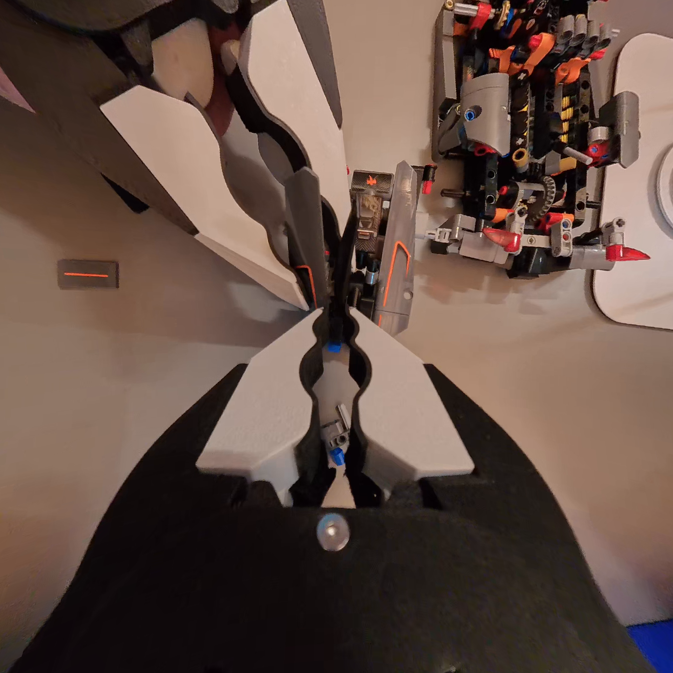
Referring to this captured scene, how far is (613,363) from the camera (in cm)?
22.5

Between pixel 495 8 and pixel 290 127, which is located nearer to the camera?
pixel 290 127

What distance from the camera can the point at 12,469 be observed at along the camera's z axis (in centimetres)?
17.0

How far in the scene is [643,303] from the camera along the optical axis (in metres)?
0.22

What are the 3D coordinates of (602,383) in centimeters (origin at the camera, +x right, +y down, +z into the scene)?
(21.1, 3.8, 22.4)

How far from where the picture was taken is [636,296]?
22.2cm

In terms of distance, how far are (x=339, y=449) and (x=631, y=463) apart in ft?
0.79

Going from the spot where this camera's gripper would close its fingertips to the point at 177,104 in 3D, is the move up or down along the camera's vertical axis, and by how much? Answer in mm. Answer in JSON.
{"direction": "up", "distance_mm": 58}

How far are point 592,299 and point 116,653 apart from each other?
0.30 metres

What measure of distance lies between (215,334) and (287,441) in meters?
0.14

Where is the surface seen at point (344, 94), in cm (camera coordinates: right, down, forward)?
(0.5, -16.7, 19.5)

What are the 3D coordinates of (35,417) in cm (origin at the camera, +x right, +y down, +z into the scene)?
(-18.3, 4.9, 17.2)

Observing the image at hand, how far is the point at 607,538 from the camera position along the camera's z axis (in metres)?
0.23

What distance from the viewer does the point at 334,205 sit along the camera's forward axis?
0.417 feet

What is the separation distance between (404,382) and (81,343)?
20.0 centimetres

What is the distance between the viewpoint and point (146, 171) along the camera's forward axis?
0.299 feet

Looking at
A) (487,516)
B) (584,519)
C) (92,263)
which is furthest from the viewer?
(584,519)

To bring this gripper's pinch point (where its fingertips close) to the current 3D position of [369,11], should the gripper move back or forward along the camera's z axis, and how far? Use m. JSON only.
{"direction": "forward", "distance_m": 0.044}

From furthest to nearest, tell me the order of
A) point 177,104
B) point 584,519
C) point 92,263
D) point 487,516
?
point 584,519, point 92,263, point 177,104, point 487,516

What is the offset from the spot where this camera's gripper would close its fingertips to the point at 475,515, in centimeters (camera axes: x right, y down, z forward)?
(2.7, 5.0, -9.7)

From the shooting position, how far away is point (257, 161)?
18.8cm

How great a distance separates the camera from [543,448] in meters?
0.22

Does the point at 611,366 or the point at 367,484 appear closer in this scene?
the point at 367,484

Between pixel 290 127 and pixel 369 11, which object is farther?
pixel 369 11

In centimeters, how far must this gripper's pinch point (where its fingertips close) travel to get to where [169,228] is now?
12.4

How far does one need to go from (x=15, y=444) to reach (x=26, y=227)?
131mm

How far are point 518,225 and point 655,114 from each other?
198 mm
